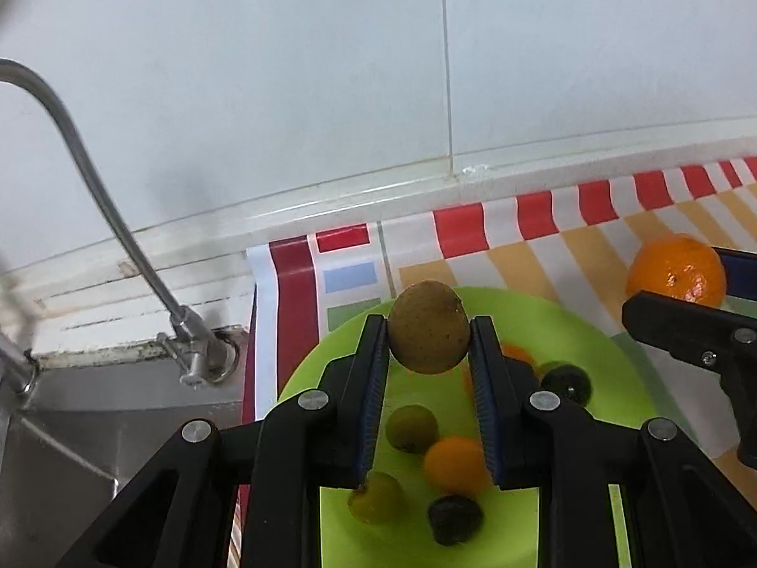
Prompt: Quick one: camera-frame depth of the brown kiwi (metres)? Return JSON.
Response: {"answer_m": 0.106}

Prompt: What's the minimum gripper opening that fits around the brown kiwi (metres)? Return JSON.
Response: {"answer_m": 0.024}

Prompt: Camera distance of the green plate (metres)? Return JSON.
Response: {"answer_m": 0.224}

